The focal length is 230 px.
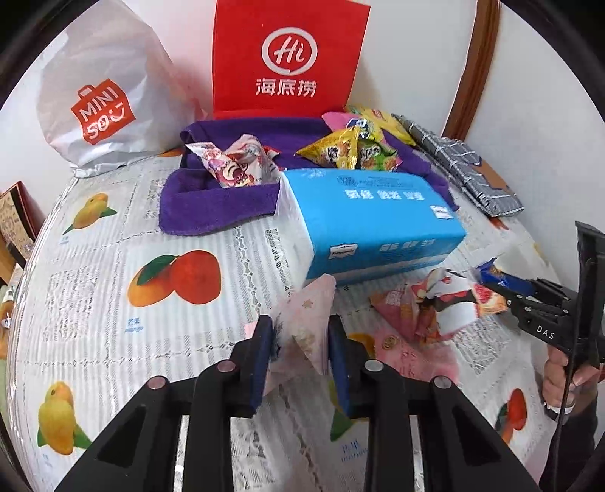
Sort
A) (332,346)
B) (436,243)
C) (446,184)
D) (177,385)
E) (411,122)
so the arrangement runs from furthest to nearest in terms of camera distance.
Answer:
(411,122), (446,184), (436,243), (332,346), (177,385)

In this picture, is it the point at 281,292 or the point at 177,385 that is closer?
the point at 177,385

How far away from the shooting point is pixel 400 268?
0.619 feet

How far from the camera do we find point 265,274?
0.598 feet

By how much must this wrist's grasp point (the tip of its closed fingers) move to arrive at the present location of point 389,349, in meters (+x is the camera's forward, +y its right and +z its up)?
(0.006, 0.060, -0.021)

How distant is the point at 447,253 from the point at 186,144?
33.9 cm

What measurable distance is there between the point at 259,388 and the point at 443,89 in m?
0.791

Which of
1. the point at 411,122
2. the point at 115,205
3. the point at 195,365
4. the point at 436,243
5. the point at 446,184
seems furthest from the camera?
the point at 411,122

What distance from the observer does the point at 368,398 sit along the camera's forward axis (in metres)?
0.061

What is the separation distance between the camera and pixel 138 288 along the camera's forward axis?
156 millimetres

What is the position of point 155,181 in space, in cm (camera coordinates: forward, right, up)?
(24.0, -18.1, 10.3)

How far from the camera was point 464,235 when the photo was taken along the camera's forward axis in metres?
0.171

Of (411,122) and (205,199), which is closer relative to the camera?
(205,199)

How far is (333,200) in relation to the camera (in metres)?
0.154

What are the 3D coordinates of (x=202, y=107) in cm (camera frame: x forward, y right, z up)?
(35.3, -18.9, 30.5)

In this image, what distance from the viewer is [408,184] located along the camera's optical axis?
0.612 ft

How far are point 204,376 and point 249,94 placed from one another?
0.371 metres

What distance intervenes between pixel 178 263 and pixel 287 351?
122mm

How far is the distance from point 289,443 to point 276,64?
0.428 meters

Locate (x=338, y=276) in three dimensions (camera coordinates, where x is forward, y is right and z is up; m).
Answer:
(0.163, 0.028, -0.009)

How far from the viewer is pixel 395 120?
0.428 meters

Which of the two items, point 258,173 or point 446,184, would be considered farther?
point 446,184

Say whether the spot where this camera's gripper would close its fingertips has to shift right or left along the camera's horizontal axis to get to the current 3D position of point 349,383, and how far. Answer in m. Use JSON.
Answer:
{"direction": "right", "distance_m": 0.017}

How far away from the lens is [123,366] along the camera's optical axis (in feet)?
0.383

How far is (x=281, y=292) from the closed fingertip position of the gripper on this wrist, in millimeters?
47

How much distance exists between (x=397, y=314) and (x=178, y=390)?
0.150 m

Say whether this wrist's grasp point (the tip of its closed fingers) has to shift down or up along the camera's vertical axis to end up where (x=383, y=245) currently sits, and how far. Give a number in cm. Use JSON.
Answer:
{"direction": "up", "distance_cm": 4.7}
